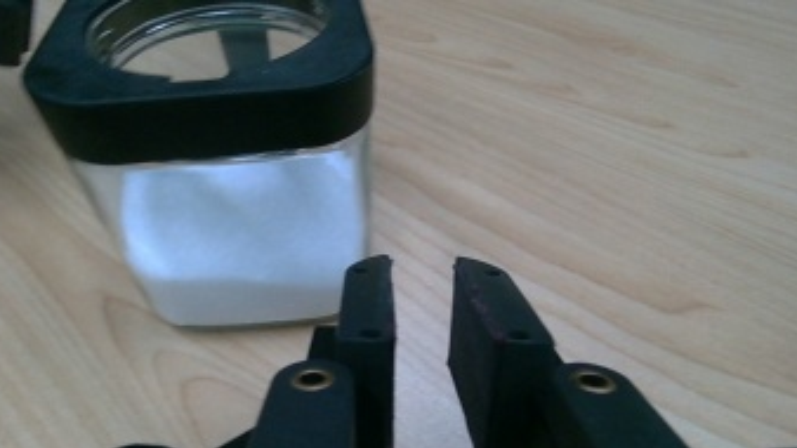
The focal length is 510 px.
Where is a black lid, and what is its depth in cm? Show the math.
Location: (291, 102)
Edges: (24, 82), (371, 82)
Size in the image = 371 - 24 = 347 px
Physical size ≈ 6.8 cm
Depth = focal length · physical size / size in the image = 510 · 6.8 / 347 = 10.0 cm
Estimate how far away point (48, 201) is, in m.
0.201
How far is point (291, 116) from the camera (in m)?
0.103
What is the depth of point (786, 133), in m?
0.230
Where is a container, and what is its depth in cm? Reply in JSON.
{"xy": [203, 97], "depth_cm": 9.7}
